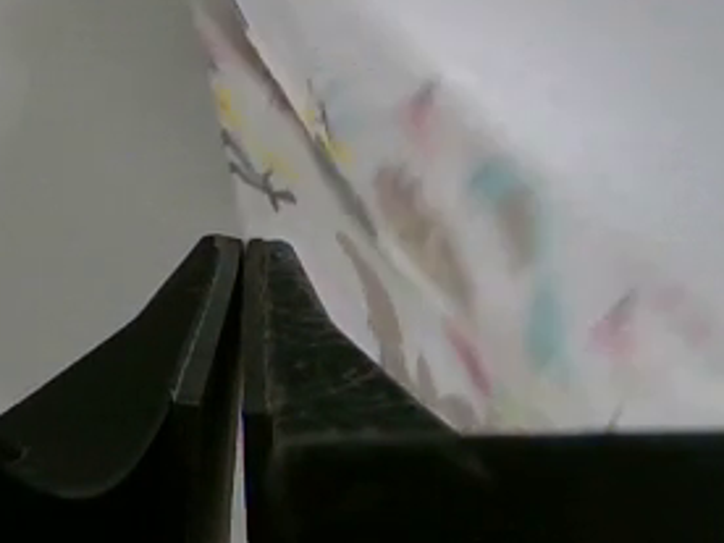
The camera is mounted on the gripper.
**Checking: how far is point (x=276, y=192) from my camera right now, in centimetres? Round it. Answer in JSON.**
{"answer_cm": 34}

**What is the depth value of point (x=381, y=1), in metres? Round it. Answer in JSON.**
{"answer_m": 0.36}

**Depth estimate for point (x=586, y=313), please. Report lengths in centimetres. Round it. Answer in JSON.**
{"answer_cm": 38}

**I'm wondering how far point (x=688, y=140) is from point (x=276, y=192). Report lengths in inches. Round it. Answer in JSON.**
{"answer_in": 7}

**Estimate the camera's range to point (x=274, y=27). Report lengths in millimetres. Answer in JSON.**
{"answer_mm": 337}

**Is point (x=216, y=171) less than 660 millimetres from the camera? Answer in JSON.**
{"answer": true}

